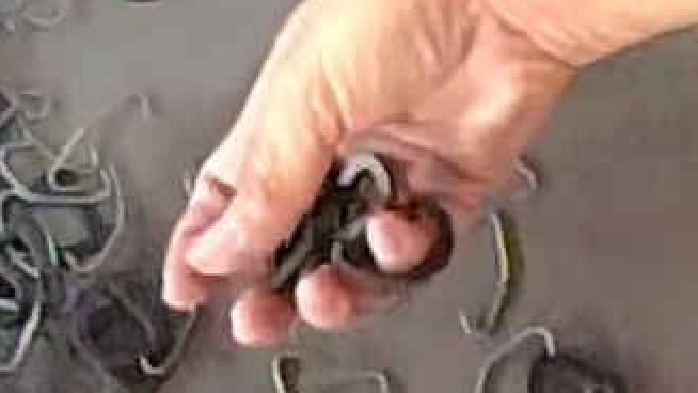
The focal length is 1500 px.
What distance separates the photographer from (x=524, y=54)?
1.187 ft

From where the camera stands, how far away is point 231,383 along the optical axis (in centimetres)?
44.7

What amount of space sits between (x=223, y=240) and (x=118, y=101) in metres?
0.114

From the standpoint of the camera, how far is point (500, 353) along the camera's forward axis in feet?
1.466

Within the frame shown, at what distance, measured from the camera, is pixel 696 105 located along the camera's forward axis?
456mm

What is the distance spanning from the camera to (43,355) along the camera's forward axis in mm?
451

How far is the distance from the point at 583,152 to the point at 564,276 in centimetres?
3.8

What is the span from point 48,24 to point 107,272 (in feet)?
0.282

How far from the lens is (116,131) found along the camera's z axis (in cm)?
47.6

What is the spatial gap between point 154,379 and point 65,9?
0.411 feet

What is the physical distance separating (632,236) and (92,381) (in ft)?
0.547

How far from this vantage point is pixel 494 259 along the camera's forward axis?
0.452 metres

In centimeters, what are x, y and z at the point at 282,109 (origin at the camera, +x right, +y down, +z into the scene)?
(-1.6, -2.1, 37.0)

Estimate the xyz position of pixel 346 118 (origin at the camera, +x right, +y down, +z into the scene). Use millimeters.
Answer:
(-1, -19, 369)

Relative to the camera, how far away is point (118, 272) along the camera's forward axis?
459 mm

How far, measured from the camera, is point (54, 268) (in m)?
0.460

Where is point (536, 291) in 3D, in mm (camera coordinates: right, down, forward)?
(56, 28, 452)

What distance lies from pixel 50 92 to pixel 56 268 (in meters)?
0.058
